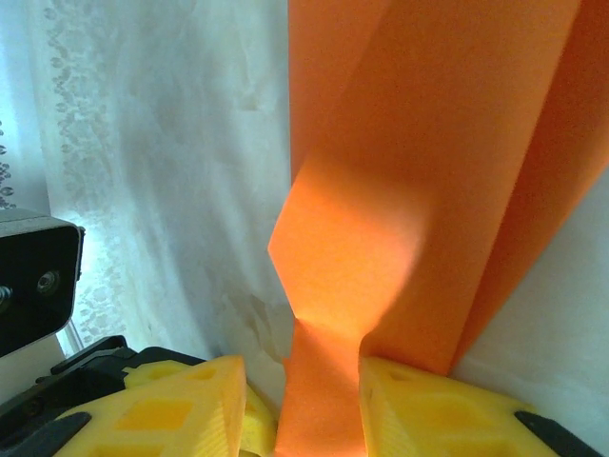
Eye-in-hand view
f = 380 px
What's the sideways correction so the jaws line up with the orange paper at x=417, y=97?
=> right: 2.0 centimeters
